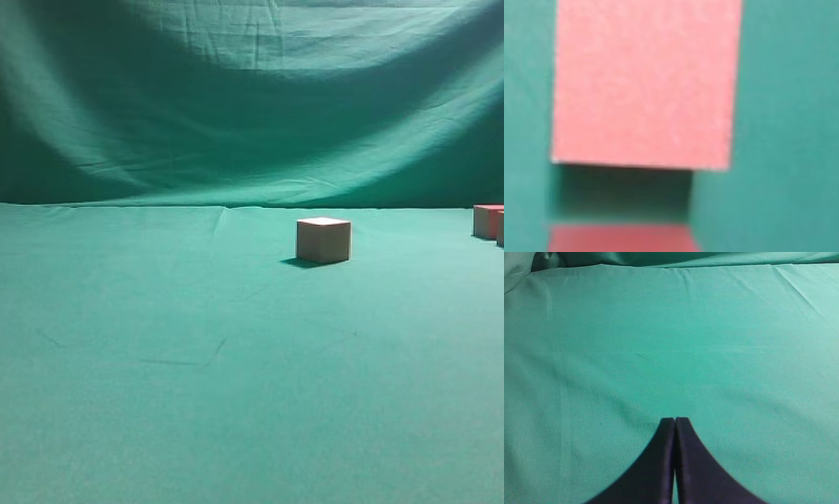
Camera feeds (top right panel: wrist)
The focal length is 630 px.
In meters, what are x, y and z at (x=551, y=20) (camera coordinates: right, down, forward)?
(-0.024, -0.021, 0.126)

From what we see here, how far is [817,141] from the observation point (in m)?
0.138

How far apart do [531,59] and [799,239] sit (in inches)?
2.76

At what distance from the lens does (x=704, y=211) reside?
0.136 meters

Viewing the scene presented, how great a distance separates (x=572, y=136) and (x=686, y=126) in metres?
0.019

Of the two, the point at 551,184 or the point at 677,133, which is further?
the point at 551,184

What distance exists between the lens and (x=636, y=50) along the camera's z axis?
0.328ft

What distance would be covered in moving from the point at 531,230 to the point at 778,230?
54 mm

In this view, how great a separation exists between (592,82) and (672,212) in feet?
0.150

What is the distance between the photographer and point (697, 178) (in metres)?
0.135

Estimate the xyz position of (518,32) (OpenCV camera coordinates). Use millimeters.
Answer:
(-31, -19, 126)

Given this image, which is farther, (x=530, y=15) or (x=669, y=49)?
(x=530, y=15)

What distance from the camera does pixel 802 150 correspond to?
13.8cm

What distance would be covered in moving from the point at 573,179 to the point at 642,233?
0.061ft

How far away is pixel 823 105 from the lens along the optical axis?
0.137m

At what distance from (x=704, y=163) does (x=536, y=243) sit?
48 mm

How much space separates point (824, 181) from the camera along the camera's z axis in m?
0.139

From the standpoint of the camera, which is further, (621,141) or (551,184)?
(551,184)

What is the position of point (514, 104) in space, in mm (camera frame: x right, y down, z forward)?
(-32, -5, 128)

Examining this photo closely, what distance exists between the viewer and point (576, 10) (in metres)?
0.098

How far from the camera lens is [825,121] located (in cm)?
13.7
